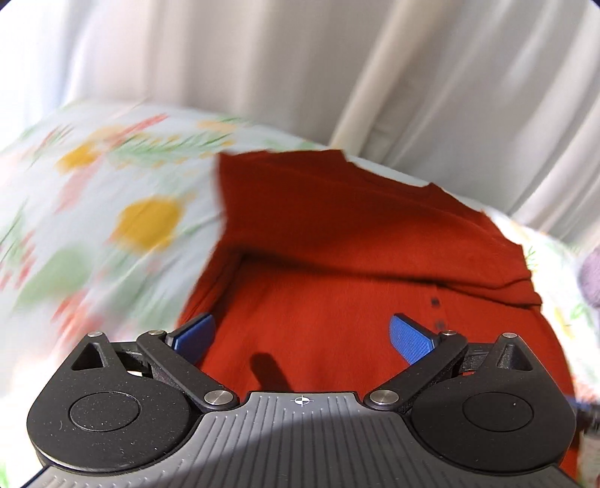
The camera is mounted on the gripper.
The camera's distance to the spot at pixel x=261, y=306 comes out to 23.5 cm.
The camera's distance to the spot at pixel x=539, y=192 comes out to 47.0 cm.
The camera's distance to the spot at pixel x=505, y=296 comes out to 31.4 cm.
The camera's distance to the spot at pixel x=295, y=231 comes out to 29.2 cm.
The camera's distance to the spot at pixel x=506, y=229 comes out to 47.1 cm.
The camera's distance to the spot at pixel x=116, y=92 comes out to 39.0 cm.
The spot at pixel x=305, y=143 sits 46.4 cm from the camera.
